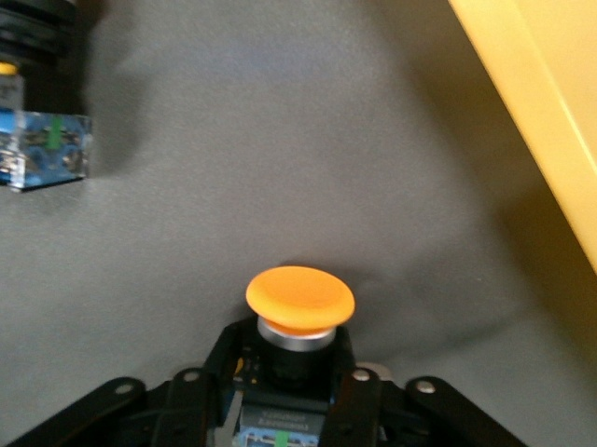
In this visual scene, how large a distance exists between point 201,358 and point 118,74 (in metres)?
0.12

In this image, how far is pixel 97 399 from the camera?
0.10m

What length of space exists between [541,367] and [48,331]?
219 mm

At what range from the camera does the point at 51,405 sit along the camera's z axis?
163 millimetres

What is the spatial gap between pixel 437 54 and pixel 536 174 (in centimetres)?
6.1

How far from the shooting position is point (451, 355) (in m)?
0.16

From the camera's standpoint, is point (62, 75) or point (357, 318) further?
point (357, 318)

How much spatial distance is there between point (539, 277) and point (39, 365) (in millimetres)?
220

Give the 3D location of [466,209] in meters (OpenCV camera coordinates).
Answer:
(0.067, -0.006, 0.144)

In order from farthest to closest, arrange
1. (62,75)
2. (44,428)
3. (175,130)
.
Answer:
(175,130) > (62,75) > (44,428)

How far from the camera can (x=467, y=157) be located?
0.457ft

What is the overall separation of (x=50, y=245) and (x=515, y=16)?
182 millimetres

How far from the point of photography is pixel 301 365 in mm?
127

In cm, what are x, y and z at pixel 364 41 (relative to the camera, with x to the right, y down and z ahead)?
(2.3, -6.7, 13.0)

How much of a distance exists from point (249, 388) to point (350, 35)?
13.1 cm

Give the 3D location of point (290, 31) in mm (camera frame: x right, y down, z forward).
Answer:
(-4, -70, 130)

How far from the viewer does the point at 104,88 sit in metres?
0.13

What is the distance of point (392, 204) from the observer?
0.474 ft

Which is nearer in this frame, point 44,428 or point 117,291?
point 44,428

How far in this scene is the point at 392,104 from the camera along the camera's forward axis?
13.5cm

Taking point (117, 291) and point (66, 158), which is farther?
point (117, 291)

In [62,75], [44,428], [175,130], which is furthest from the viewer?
[175,130]

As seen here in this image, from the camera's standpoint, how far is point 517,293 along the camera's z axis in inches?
6.01
